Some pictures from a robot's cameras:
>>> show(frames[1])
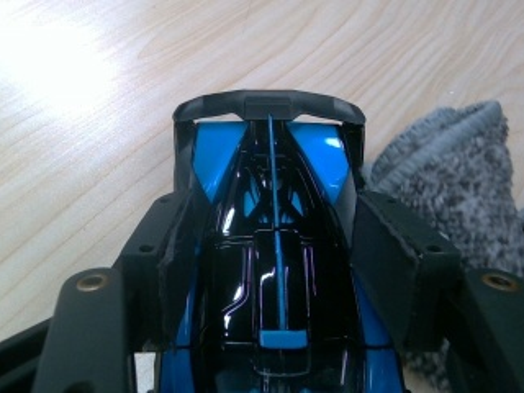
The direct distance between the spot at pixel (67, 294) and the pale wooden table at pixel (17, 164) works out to 11.5 centimeters.
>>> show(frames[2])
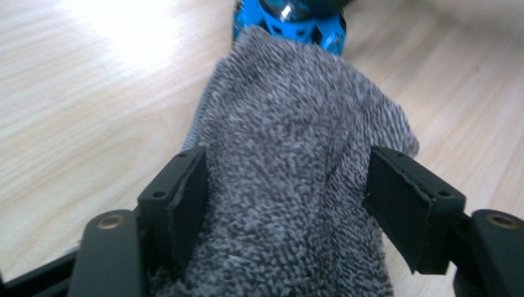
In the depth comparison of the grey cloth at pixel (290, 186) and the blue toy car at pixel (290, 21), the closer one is the grey cloth.
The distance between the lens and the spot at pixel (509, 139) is 16.0 centimeters.
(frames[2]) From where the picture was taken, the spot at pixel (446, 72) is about 18.4 centimeters away.
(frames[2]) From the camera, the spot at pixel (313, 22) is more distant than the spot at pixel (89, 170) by 3.0 centimeters.
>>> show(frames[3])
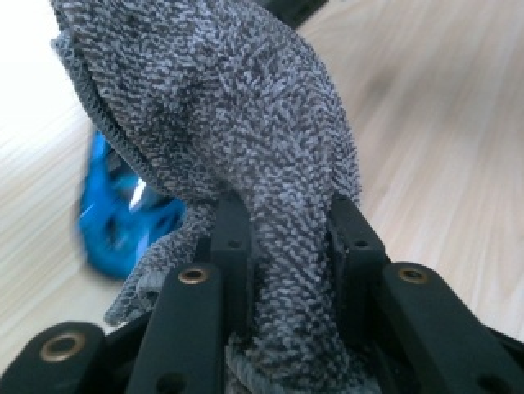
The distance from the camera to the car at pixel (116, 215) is 16.8 centimeters.
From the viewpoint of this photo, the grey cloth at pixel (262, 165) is 8.0 centimeters away.
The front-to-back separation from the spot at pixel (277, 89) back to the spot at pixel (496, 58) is 23.0 centimeters.
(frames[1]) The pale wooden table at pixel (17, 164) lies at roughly 14.7 centimeters from the camera.
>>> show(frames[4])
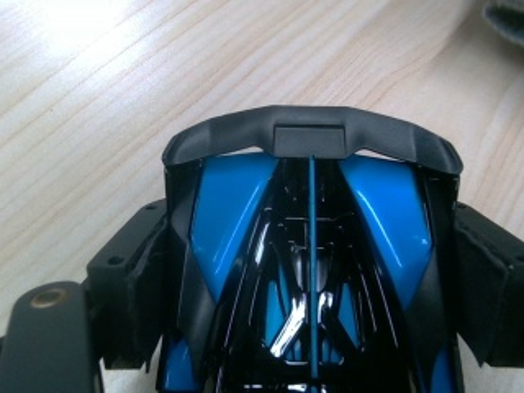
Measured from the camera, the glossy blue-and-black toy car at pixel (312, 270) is 7.4 centimeters away.
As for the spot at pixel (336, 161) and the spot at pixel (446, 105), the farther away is the spot at pixel (446, 105).
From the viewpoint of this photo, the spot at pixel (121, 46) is 14.5 centimeters away.
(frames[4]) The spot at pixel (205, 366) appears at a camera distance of 7.0 centimeters.
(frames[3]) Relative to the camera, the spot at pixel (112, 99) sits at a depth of 8.4 centimeters.
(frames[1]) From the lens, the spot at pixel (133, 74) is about 18.3 centimeters away.
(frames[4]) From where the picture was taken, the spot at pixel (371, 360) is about 7.0 centimeters away.
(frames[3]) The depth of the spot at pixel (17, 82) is 23.5 centimeters.
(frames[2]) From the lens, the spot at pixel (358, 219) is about 8.8 centimeters away.
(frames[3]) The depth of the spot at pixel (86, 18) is 7.9 centimeters.
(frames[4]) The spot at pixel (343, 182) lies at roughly 7.6 centimeters from the camera.
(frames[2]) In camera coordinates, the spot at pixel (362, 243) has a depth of 8.4 centimeters.
